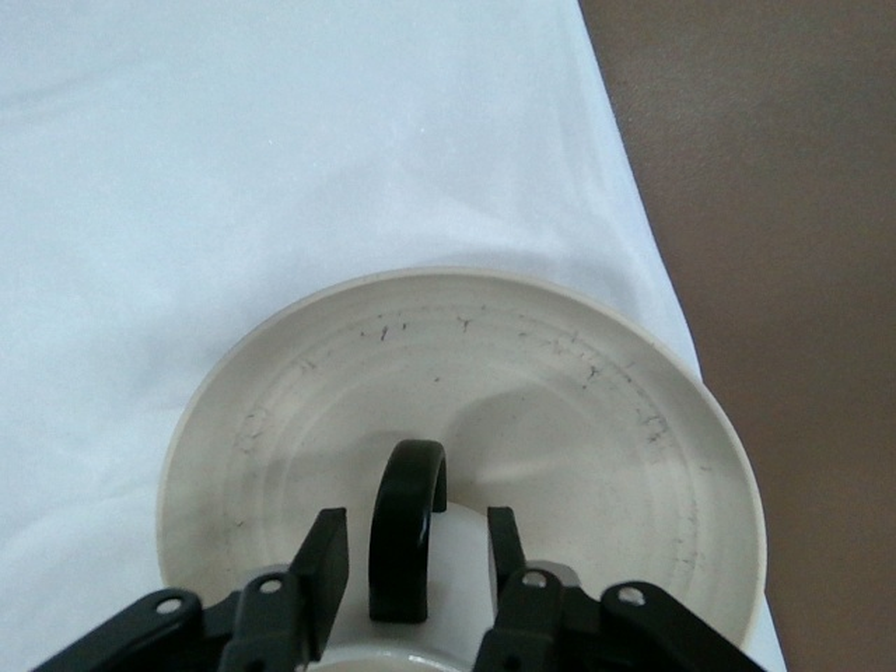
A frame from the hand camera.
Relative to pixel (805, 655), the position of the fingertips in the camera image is higher.
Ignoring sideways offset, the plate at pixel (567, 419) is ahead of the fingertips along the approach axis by 1.4 in.
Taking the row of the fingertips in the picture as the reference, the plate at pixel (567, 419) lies above it.
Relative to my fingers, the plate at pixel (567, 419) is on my right.
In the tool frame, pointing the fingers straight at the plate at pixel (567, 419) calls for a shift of 2.1 in to the right and 1.0 in up.
